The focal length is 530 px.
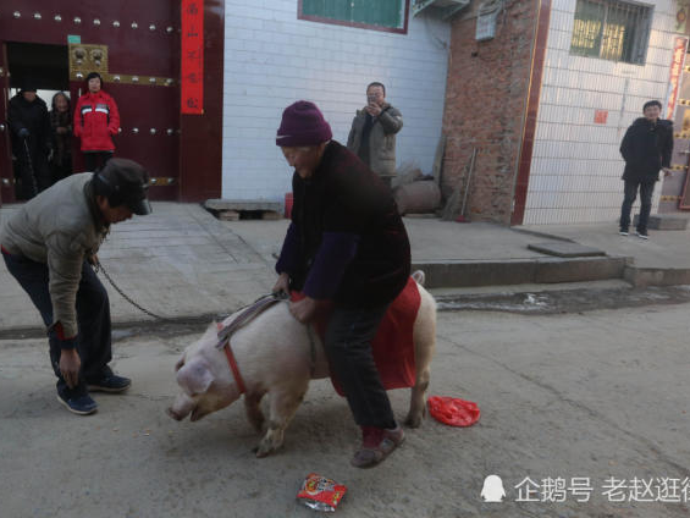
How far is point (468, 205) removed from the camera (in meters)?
9.39

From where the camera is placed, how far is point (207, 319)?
458 centimetres

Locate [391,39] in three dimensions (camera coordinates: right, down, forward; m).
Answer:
(0.78, -3.71, 9.02)

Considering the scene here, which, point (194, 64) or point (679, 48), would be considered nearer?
point (194, 64)

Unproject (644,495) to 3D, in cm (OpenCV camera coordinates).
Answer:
(129, 102, 233)

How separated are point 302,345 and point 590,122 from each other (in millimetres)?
8213

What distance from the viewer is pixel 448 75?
9648 mm

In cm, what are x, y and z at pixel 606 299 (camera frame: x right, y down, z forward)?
(289, 45, 596)

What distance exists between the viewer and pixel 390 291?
2362 mm

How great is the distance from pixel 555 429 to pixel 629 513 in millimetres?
669

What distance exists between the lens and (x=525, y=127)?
8.36 metres

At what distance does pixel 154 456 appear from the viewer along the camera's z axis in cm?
243

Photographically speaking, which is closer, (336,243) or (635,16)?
(336,243)

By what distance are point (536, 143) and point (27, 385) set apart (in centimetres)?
779

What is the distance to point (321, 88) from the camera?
28.5 ft

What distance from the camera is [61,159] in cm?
784

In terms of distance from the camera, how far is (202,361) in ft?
7.73

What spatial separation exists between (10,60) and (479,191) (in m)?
9.36

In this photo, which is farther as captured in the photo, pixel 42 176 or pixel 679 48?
pixel 679 48

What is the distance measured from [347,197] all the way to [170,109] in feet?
22.0

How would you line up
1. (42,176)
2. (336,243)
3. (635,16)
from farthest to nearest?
(635,16), (42,176), (336,243)

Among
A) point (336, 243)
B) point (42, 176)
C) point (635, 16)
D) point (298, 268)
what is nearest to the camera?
point (336, 243)

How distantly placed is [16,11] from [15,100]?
45.3 inches
